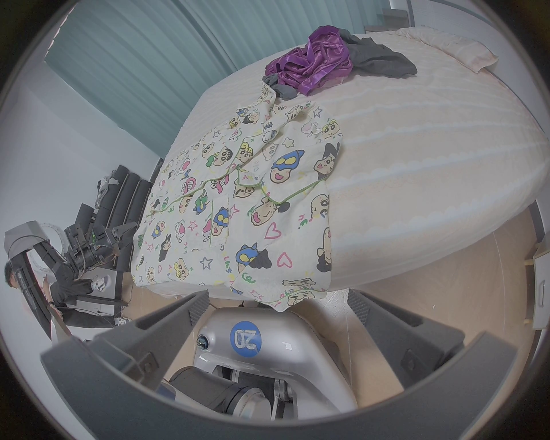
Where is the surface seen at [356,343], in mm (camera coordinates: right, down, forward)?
(292, 440, 396)

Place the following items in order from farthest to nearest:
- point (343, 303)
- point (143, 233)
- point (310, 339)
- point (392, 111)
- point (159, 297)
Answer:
point (159, 297), point (343, 303), point (143, 233), point (310, 339), point (392, 111)

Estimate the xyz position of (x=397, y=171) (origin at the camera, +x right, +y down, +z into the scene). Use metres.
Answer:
(0.168, -0.067, 0.162)

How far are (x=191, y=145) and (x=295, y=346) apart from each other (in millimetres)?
665

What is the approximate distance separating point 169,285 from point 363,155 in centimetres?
47.6

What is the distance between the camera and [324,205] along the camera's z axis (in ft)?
0.593

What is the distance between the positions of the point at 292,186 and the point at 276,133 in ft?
0.472

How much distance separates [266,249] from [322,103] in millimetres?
338

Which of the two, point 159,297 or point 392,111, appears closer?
point 392,111

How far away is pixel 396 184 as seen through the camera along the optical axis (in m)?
0.158

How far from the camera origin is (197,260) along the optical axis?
0.239 meters

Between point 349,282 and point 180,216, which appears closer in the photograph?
point 349,282

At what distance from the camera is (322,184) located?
0.196 m

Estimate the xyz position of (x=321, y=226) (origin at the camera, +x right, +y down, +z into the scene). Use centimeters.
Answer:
(5.7, 0.7, 17.6)

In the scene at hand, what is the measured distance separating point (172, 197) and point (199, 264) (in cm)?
24.3

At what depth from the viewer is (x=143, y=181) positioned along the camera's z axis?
5.069 ft

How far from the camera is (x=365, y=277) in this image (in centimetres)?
20.3

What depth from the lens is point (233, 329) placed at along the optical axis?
34.3 centimetres

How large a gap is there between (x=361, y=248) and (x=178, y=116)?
2203mm

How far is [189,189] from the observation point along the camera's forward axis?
13.07 inches

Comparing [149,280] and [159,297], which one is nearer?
[149,280]

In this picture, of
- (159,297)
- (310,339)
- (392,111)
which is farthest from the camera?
(159,297)

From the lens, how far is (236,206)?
23.7 centimetres
